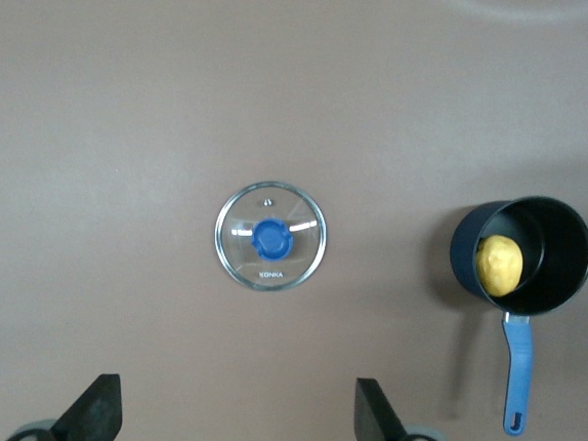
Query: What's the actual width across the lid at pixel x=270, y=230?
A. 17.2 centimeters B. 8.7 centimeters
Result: A. 17.2 centimeters
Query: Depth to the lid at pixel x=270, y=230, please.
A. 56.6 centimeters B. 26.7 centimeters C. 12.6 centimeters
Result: A. 56.6 centimeters
